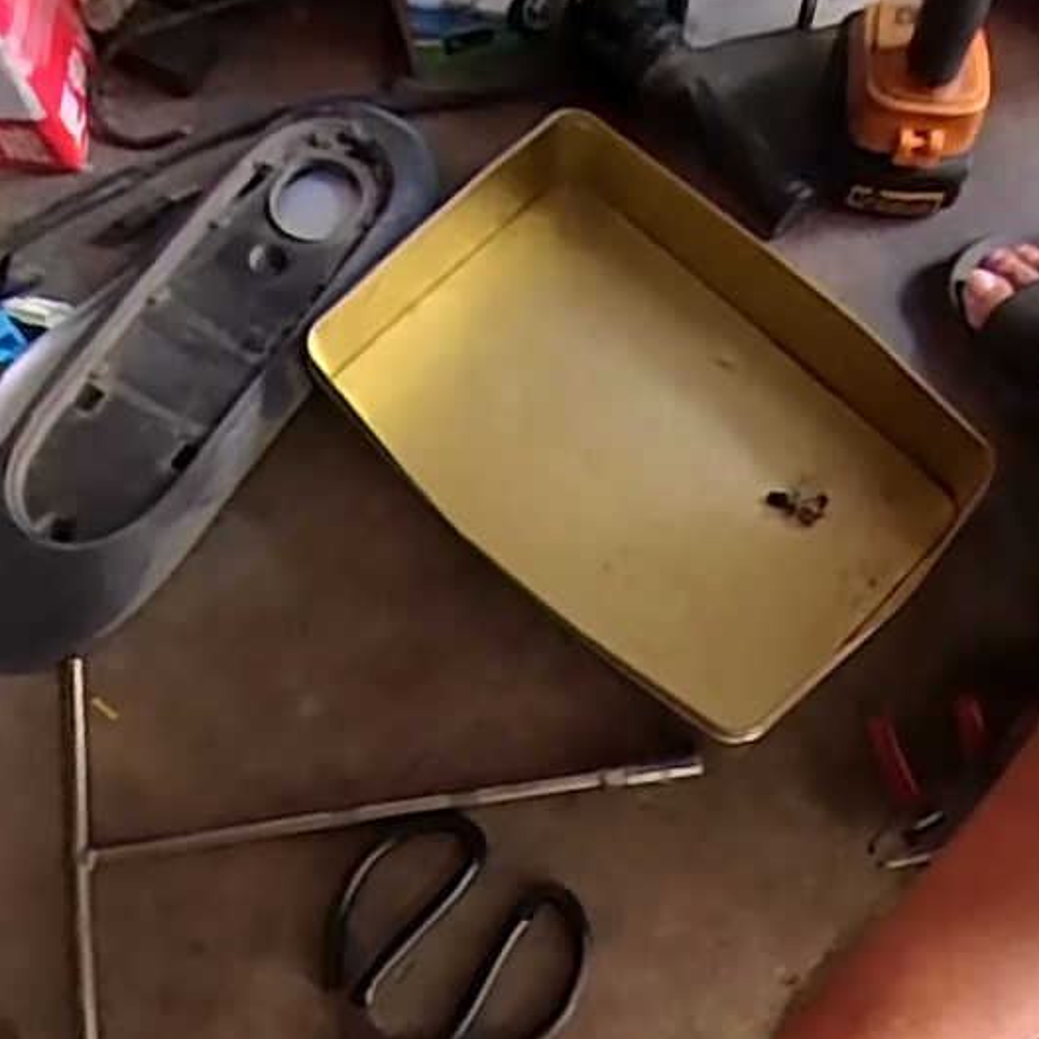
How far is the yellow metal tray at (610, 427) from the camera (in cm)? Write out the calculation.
Endpoints: (412, 230), (880, 628)
Actual size ≈ 31.8 cm
Size in the image = √((880 - 412)² + (628 - 230)²) = 614 px
Focal length ≈ 1160 px
Distance from the camera = focal length · actual size / size in the image = 1160 · 31.8 / 614 = 60.1 cm
